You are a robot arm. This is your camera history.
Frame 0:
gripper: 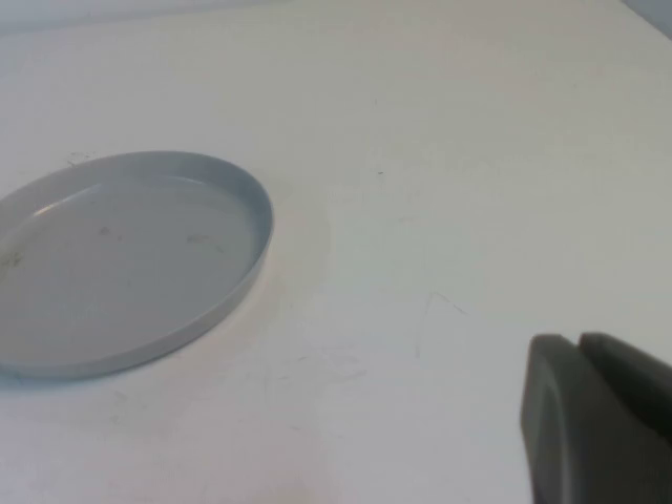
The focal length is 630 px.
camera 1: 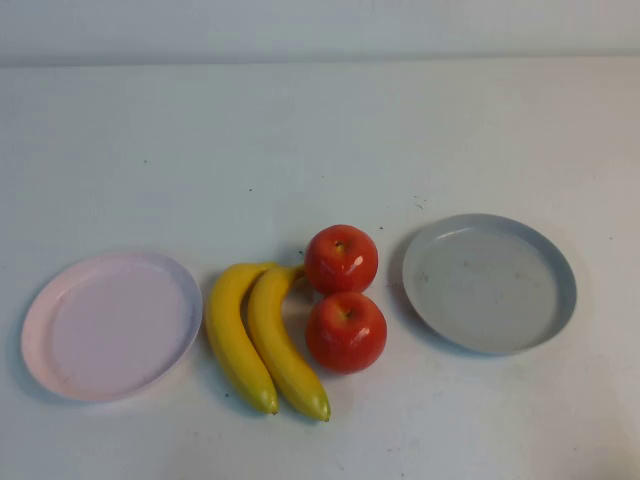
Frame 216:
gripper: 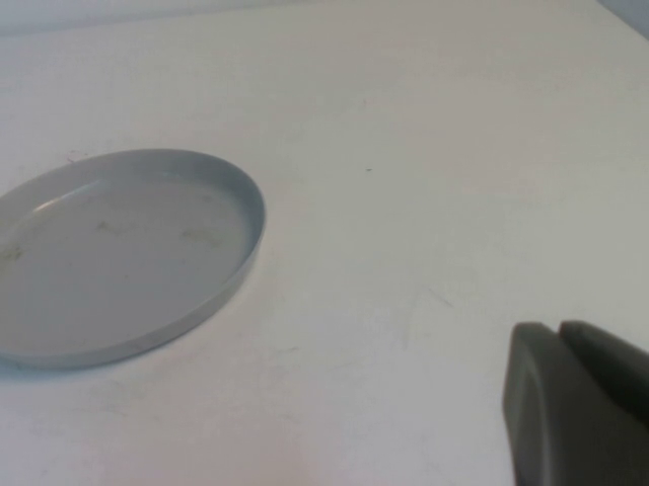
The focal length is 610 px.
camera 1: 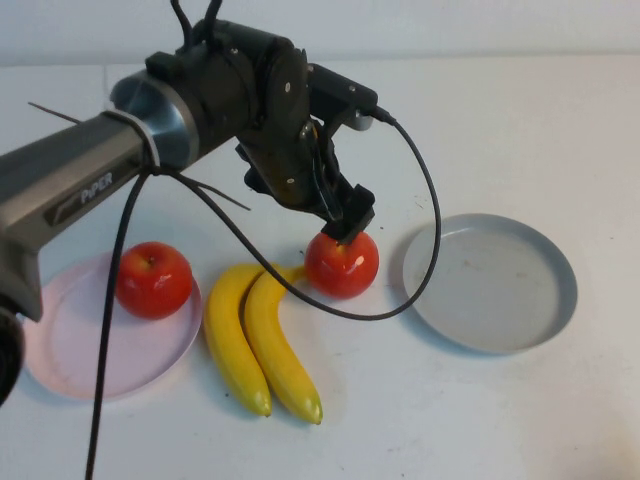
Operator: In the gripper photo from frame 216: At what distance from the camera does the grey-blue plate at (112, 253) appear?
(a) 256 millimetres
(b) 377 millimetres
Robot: (b)
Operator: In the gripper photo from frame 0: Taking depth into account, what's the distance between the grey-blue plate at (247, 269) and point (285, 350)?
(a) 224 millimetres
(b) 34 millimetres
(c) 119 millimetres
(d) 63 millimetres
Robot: (d)
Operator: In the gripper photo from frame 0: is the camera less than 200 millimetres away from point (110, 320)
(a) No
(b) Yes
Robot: (a)
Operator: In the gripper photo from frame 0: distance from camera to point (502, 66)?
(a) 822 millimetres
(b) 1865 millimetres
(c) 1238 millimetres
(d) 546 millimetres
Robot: (d)
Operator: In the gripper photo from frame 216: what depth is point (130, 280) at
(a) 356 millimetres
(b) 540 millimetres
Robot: (a)
